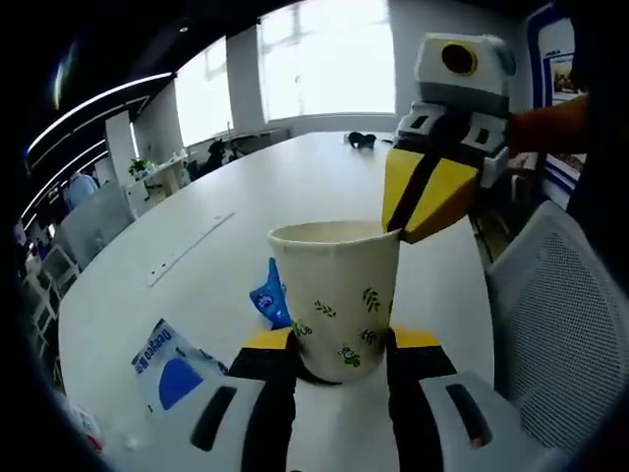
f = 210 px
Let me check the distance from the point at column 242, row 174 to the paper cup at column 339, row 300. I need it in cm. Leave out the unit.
87.9
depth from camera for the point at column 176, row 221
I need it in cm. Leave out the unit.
50.4
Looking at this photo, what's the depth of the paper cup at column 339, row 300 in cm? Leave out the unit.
7.5
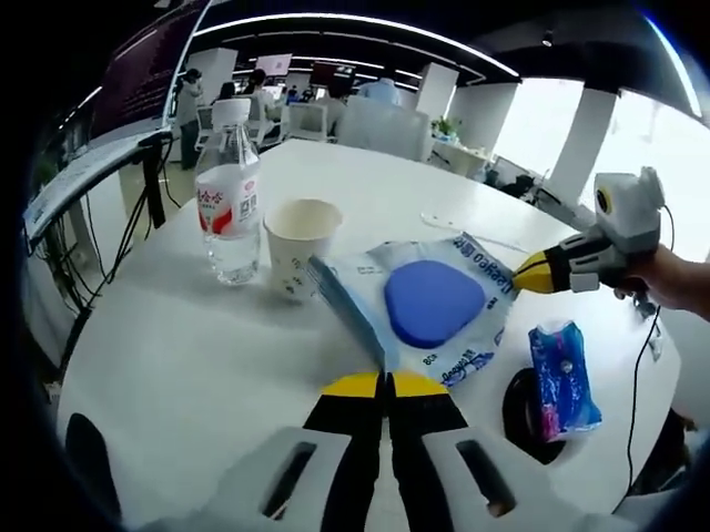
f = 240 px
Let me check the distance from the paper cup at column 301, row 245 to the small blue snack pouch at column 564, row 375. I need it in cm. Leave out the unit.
28.7
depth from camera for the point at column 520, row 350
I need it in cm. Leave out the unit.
23.6
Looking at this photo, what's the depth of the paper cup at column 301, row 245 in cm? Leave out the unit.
16.7
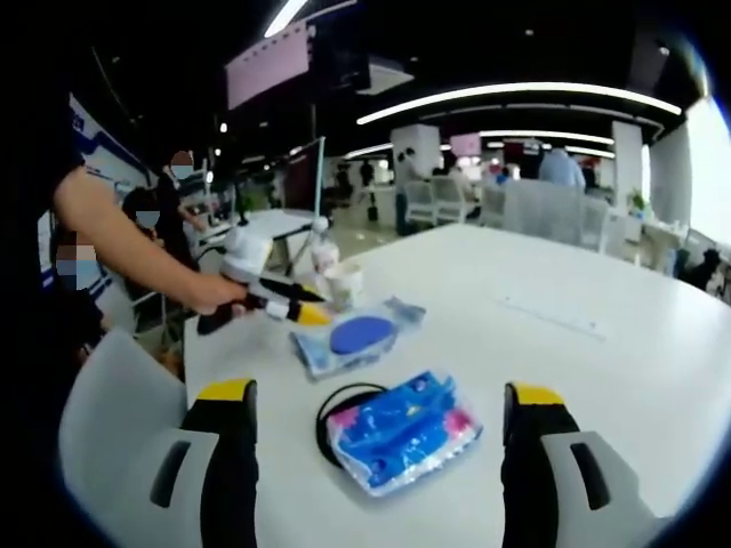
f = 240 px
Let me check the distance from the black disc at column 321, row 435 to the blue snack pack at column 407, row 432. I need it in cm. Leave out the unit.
10.2
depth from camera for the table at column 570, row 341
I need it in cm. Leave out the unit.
29.9
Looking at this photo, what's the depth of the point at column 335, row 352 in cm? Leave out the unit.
35.7
